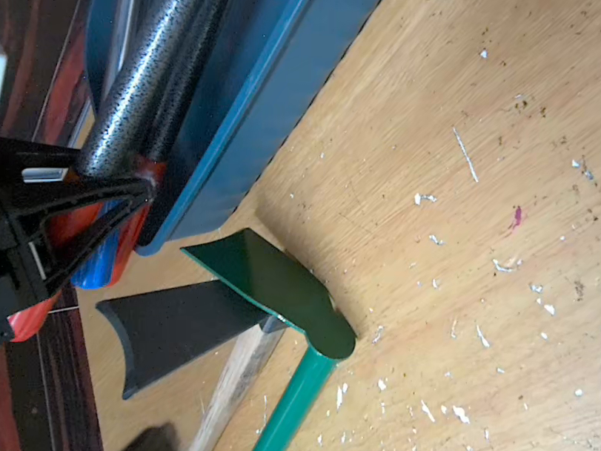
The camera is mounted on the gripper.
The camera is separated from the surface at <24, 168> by 312 mm.
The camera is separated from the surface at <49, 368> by 887 mm.
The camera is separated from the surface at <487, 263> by 251 mm.
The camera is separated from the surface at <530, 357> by 237 mm.
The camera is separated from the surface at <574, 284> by 214 mm.
